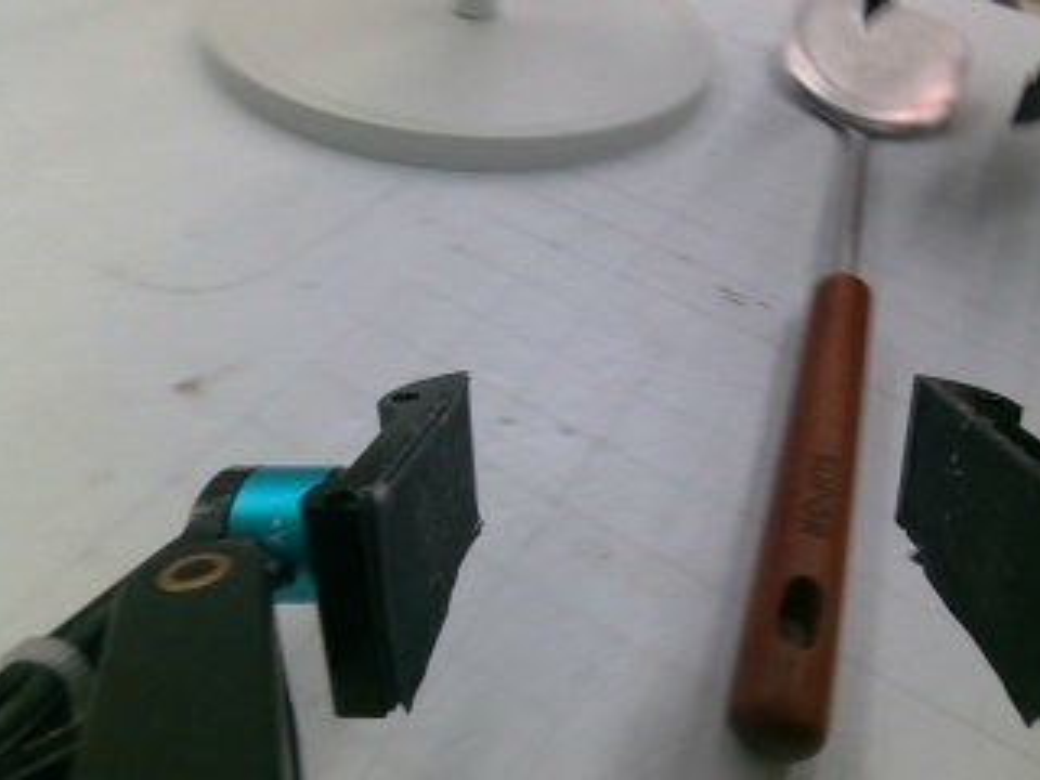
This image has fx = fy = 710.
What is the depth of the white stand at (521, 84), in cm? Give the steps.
Physical size ≈ 17.4 cm
Edge pixels: (229, 84), (703, 84)
Size in pixels = 703 - 229 = 474 px
Depth = focal length × physical size / size in pixels = 710 × 17.4 / 474 = 26.1 cm
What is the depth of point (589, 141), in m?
0.247
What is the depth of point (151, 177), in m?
0.215
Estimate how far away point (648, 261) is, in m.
0.220
